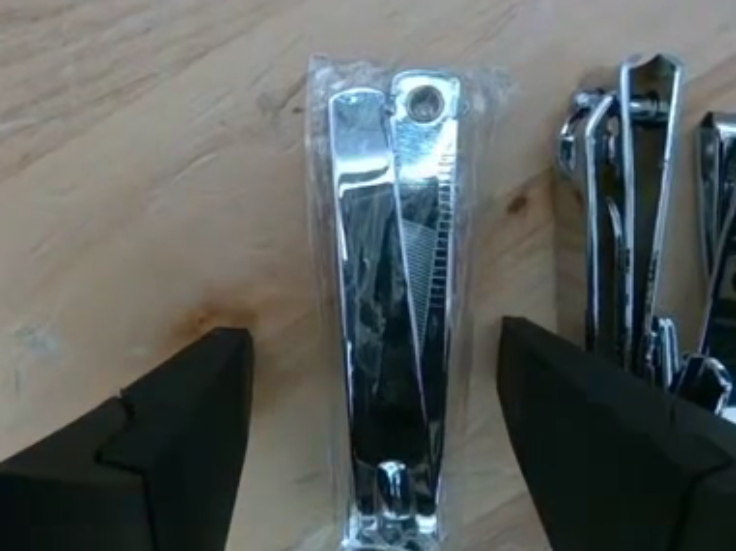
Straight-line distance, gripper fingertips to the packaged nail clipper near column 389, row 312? 16 mm
